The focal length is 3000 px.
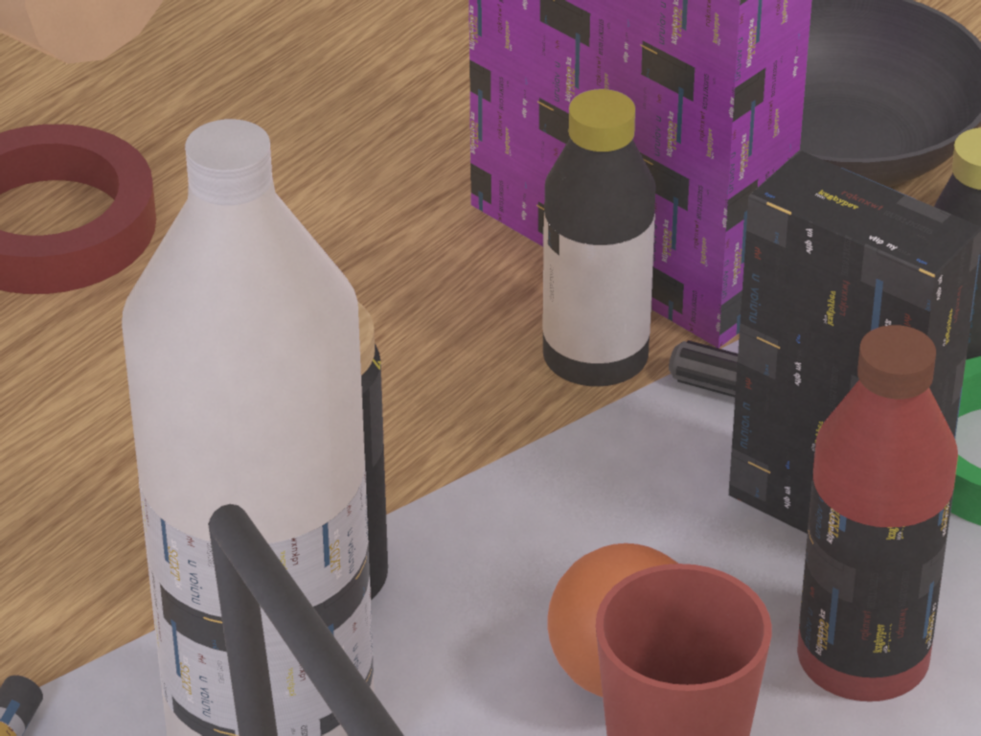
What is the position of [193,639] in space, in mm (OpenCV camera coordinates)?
(-116, 107, 1180)

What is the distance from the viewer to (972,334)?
1.417 metres

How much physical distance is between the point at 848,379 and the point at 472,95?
0.981 ft

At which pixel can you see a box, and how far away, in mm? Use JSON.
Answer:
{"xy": [820, 308], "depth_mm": 1276}

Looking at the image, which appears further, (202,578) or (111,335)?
(111,335)

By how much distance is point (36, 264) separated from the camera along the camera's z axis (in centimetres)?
148.0

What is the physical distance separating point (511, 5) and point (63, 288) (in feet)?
0.868

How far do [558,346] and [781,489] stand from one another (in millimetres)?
142

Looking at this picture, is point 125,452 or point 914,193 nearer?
point 125,452

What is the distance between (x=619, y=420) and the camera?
1.420 metres

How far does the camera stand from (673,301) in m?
1.465

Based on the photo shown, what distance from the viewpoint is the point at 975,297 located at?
140.2 cm

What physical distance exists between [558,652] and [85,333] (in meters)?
0.335

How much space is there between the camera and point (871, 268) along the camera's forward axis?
49.01 inches

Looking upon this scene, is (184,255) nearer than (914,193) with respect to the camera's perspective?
Yes

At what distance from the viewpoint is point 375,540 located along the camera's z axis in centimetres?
130.3

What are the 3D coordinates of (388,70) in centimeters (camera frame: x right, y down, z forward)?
(-5.6, -16.2, 163.6)

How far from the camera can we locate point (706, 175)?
1401mm
